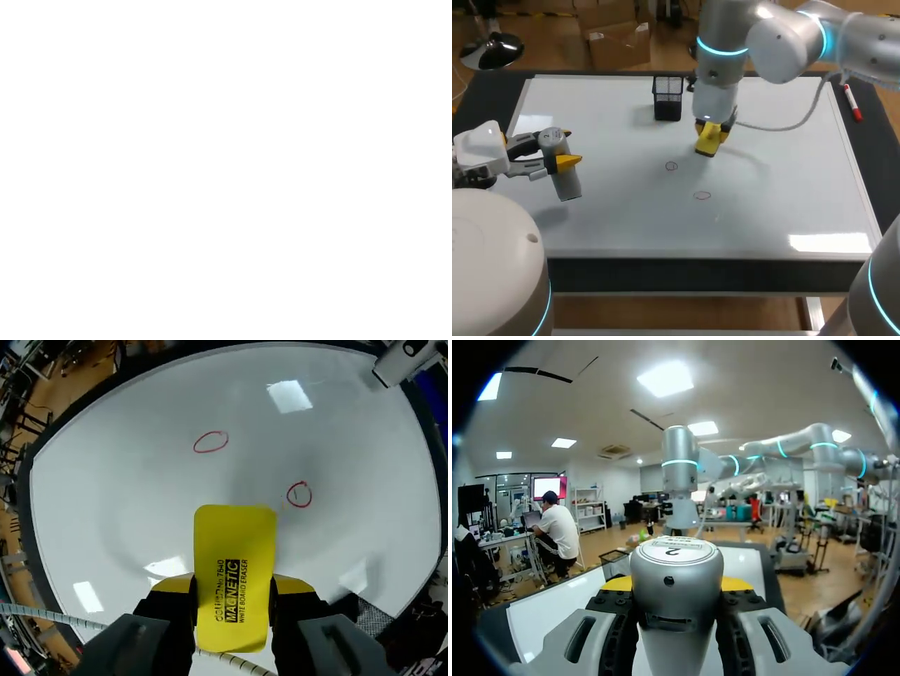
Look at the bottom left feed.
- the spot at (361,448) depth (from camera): 17.9 centimeters
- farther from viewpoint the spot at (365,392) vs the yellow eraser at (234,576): The spot at (365,392)
